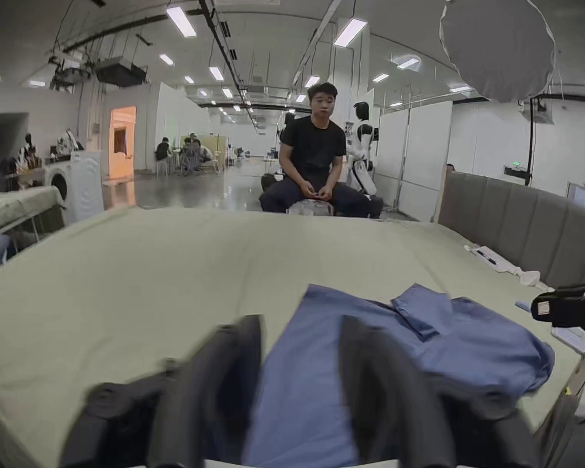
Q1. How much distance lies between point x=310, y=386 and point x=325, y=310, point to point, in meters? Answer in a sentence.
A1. The segment joining point x=310, y=386 and point x=325, y=310 has a length of 0.175 m.

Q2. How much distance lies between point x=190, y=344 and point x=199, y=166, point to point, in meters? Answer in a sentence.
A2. The segment joining point x=190, y=344 and point x=199, y=166 has a length of 6.442 m.

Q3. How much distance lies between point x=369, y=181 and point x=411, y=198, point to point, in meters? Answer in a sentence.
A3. The segment joining point x=369, y=181 and point x=411, y=198 has a length of 0.945 m.

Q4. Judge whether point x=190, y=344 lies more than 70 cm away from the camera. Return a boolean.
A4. false

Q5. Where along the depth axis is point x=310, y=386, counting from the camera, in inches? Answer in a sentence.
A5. The camera is separated from point x=310, y=386 by 9.8 in.

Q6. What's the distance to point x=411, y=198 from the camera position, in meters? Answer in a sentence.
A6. The camera sees point x=411, y=198 at a depth of 3.035 m.

